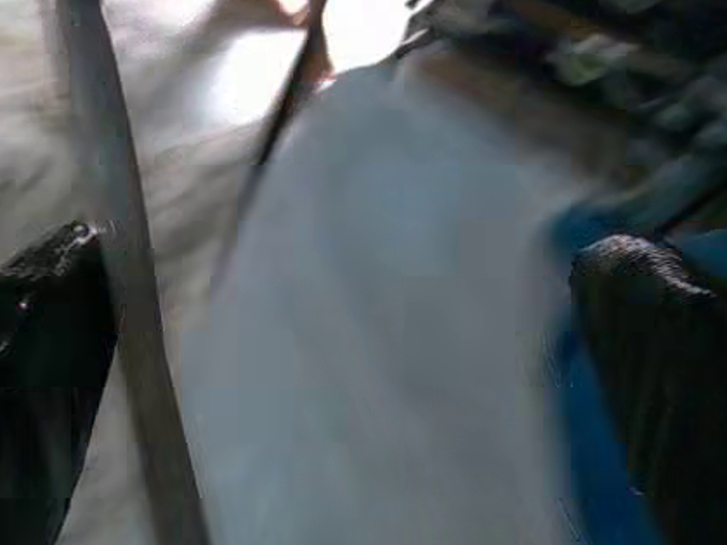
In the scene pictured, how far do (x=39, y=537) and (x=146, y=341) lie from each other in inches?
1.02

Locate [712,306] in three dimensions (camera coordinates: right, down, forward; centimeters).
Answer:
(3.7, 0.4, 7.9)

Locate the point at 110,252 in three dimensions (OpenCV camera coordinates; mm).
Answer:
(-32, -3, 87)

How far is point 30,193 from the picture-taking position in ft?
3.362

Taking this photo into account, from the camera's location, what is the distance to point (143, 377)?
0.086 meters

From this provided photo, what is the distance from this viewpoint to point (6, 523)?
0.209ft

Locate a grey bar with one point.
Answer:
(129, 320)

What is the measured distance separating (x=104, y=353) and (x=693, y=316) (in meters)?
0.067

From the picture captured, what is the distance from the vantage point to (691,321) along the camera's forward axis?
8.0 centimetres

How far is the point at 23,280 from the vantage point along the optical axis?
0.074m

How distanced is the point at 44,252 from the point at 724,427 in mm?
75

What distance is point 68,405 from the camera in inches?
2.91

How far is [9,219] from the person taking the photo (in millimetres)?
984

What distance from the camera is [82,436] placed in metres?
0.078
